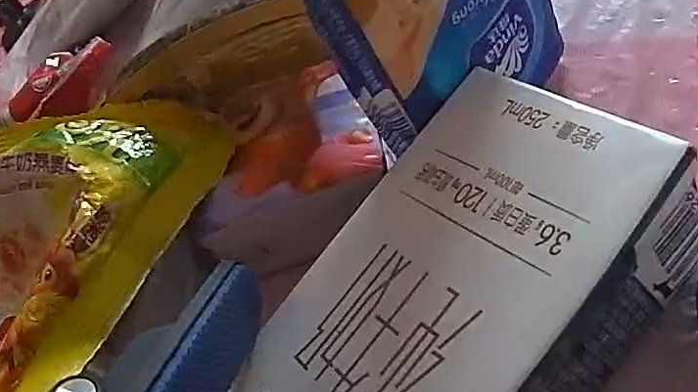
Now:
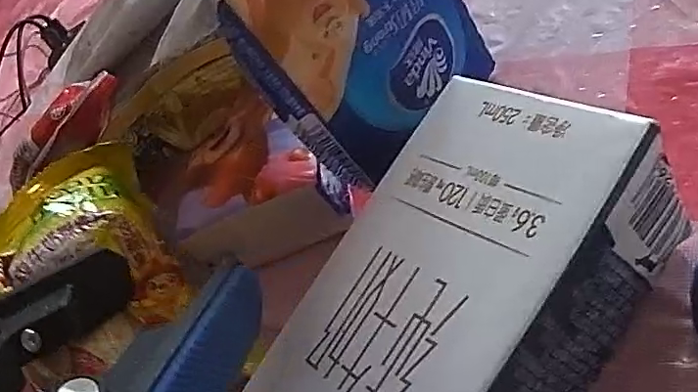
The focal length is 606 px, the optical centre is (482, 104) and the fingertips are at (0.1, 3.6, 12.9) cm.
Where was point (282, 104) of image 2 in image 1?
[358, 76]
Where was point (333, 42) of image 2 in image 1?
[422, 9]
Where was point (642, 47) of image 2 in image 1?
out of view
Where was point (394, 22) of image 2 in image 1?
out of view
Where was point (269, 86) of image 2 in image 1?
[347, 54]
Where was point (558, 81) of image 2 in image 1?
[625, 65]
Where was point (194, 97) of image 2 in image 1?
[231, 66]
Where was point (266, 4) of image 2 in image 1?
out of view
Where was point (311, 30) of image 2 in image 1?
out of view
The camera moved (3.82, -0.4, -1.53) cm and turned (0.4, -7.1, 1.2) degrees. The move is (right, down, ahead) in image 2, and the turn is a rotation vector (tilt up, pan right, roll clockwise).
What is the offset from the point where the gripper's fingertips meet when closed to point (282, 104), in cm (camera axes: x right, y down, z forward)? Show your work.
Same point in image 1: (358, 76)
Lens distortion: small
Without the rotation = (358, 76) rotated by (-0.4, 7.1, -1.2) degrees = (434, 82)
Shift in x = 434 - 282 = 152 px
Pixels from centre = 434 - 482 = -48 px
Depth = (focal length * move right - pixels from centre * move ahead) / shift = (606 * 3.82 - (-48) * (-1.53)) / 152 = (2314.92 - 73.44) / 152 = 2241.48 / 152 = 14.7 cm
Right of the camera = (x - centre x) * depth / focal length = (282 - 482) * 14.7 / 606 = -4.9 cm
Down from the camera = (y - centre y) * depth / focal length = (104 - 104) * 14.7 / 606 = 0.0 cm
Offset = (right, down, depth) - fingertips = (-4.9, 0.0, 14.7) - (0.1, 3.6, 12.9) = (-5.0, -3.6, 1.8) cm
Between the fingers? no
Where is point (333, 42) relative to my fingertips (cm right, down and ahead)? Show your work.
Same point in image 1: (422, 9)
Lens distortion: small
Without the rotation = (422, 9) rotated by (-0.4, 7.1, -1.2) degrees = (495, 14)
Shift in x = 495 - 333 = 162 px
Pixels from centre = 495 - 482 = 13 px
Depth = (focal length * move right - pixels from centre * move ahead) / shift = (606 * 3.82 - 13 * (-1.53)) / 162 = (2314.92 - (-19.89)) / 162 = 2334.81 / 162 = 14.4 cm
Right of the camera = (x - centre x) * depth / focal length = (333 - 482) * 14.4 / 606 = -3.5 cm
Down from the camera = (y - centre y) * depth / focal length = (42 - 104) * 14.4 / 606 = -1.5 cm
Offset = (right, down, depth) - fingertips = (-3.5, -1.5, 14.4) - (0.1, 3.6, 12.9) = (-3.6, -5.1, 1.5) cm
Between the fingers? no
